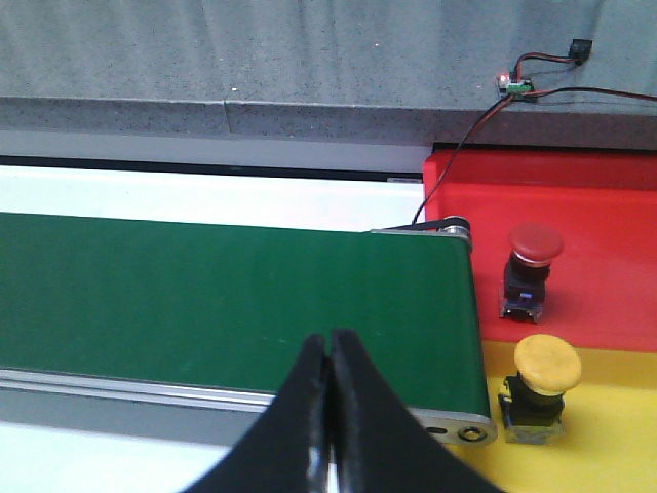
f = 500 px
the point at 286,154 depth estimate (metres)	0.577
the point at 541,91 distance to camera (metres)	0.503
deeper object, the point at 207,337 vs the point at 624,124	point at 624,124
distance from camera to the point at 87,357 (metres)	0.323
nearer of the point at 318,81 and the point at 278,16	point at 318,81
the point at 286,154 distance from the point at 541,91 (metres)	0.272
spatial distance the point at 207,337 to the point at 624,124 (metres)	0.429
